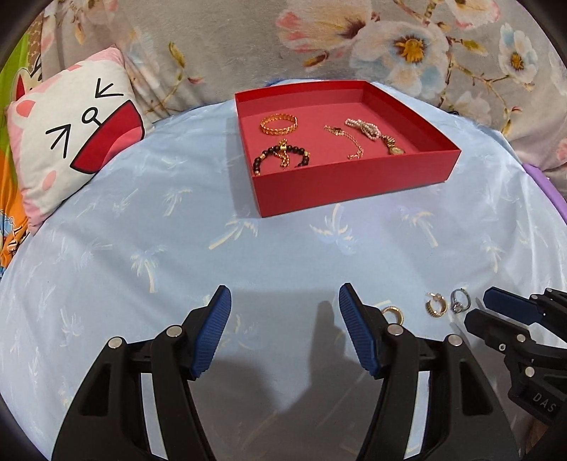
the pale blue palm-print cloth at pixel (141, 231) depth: 19.6 centimetres
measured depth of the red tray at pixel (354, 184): 19.1 centimetres
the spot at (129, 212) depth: 21.9 centimetres
